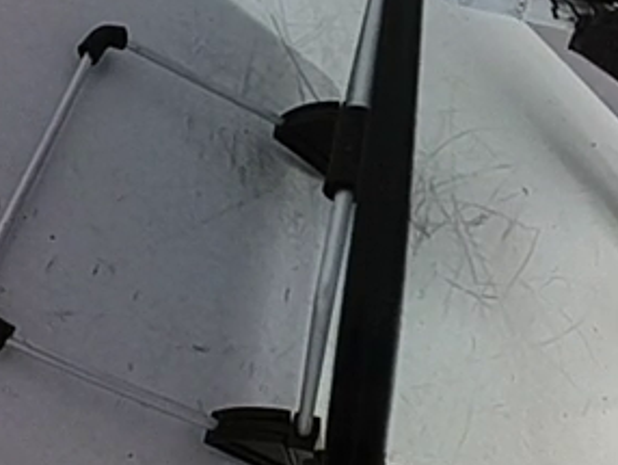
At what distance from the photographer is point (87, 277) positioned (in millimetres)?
272

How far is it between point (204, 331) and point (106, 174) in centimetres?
7.6

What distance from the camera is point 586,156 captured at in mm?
587

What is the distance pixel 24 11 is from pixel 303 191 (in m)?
0.160

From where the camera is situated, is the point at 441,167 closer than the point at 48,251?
No

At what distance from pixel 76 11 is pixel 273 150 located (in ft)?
0.388

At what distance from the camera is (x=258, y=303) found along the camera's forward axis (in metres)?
0.316

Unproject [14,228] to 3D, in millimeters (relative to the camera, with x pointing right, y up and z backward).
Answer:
(-110, -1, -262)

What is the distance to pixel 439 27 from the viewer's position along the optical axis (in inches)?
21.08

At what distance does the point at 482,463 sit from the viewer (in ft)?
1.143

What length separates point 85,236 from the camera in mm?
279

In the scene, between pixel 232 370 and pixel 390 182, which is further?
pixel 232 370

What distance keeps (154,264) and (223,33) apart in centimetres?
15.2

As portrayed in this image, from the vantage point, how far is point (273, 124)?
1.228ft

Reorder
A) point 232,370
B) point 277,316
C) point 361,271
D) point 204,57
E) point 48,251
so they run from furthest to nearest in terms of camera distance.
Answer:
point 204,57, point 277,316, point 232,370, point 48,251, point 361,271

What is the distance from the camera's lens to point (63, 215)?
27.7 centimetres

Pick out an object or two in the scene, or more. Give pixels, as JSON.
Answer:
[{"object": "wire stand", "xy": [44, 200]}]

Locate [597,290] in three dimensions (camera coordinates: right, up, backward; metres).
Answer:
(0.201, -0.045, -0.491)
